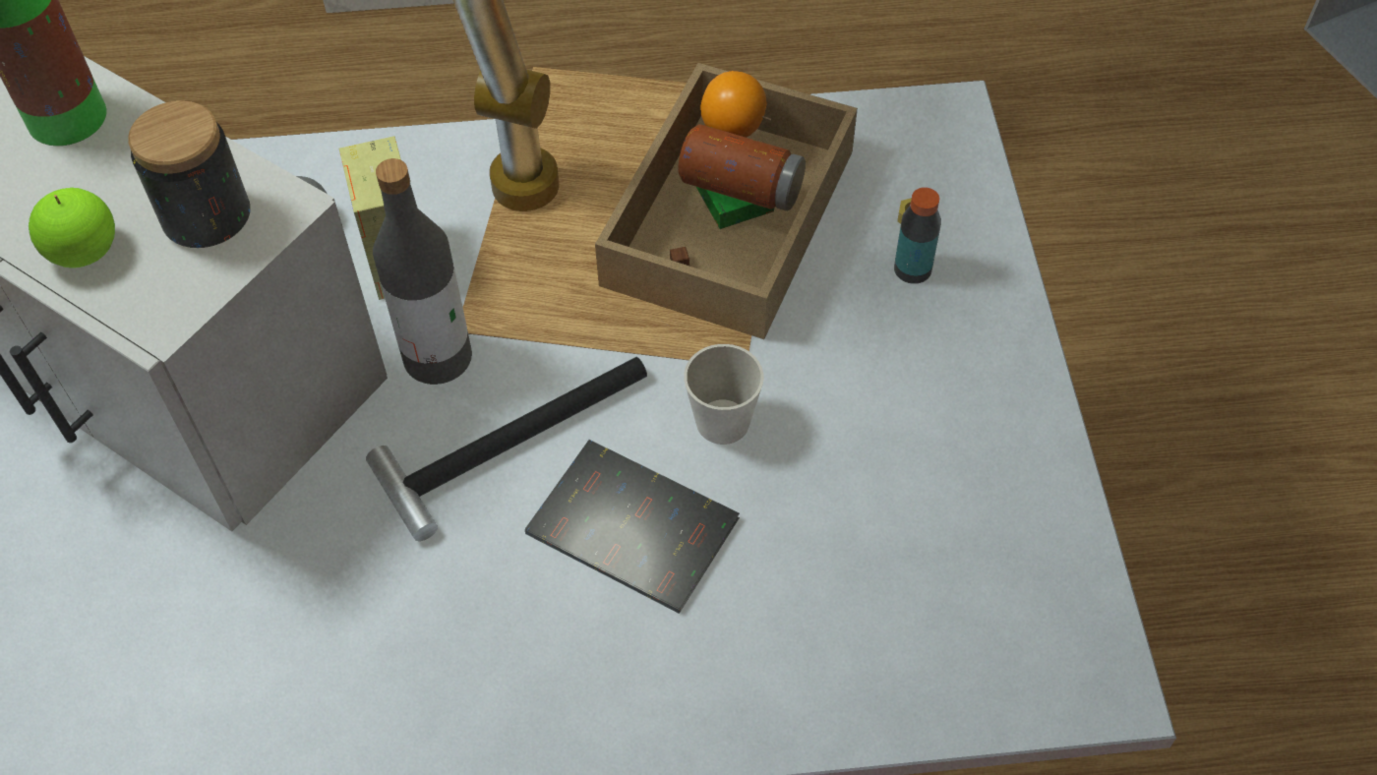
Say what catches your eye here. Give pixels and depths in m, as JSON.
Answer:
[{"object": "bottle", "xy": [918, 237], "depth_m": 1.676}, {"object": "jar", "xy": [189, 174], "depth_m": 1.326}]

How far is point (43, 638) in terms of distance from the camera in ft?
4.940

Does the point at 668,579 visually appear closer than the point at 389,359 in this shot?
Yes

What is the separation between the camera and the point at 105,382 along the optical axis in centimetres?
143.9

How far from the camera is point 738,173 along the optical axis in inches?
67.74

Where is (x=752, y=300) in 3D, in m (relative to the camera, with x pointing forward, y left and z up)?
(1.649, -0.069, 0.093)

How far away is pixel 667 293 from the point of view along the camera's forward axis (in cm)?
170.1

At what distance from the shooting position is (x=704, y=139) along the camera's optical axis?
1.733m

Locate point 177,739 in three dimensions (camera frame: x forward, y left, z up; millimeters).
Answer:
(1447, 480, -330)

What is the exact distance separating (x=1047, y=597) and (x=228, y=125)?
1.987 metres

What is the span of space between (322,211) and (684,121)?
53.8 cm

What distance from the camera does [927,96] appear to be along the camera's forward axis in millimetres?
1907

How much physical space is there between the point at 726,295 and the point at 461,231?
34.1 cm

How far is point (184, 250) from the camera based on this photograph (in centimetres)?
140.5

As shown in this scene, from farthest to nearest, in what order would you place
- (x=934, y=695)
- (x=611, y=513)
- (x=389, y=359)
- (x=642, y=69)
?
1. (x=642, y=69)
2. (x=389, y=359)
3. (x=611, y=513)
4. (x=934, y=695)

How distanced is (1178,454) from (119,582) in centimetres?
166.5

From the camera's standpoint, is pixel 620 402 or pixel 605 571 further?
pixel 620 402

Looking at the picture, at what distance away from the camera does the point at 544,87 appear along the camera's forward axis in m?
1.694
